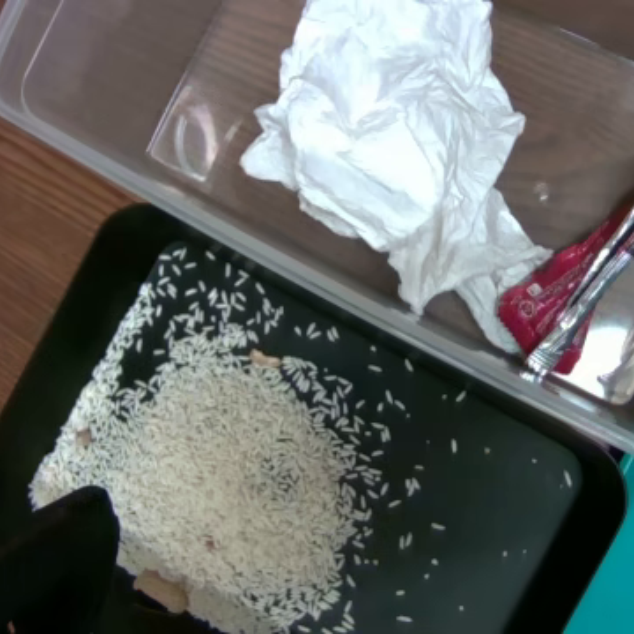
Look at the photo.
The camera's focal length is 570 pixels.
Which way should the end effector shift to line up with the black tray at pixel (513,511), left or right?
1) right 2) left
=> 1
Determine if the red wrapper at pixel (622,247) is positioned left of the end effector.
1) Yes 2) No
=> 2
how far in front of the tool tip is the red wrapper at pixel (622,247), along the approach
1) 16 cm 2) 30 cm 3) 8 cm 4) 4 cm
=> 1
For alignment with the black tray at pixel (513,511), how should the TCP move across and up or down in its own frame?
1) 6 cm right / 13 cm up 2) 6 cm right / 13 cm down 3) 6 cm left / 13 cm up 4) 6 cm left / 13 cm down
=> 2
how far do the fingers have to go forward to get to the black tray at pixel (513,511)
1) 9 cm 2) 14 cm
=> 2
